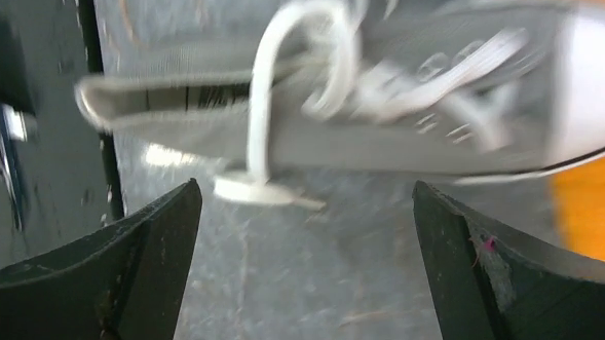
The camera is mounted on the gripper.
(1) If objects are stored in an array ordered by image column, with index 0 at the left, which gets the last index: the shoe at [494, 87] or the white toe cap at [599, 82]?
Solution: the white toe cap
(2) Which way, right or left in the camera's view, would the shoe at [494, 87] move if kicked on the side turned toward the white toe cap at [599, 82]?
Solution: left
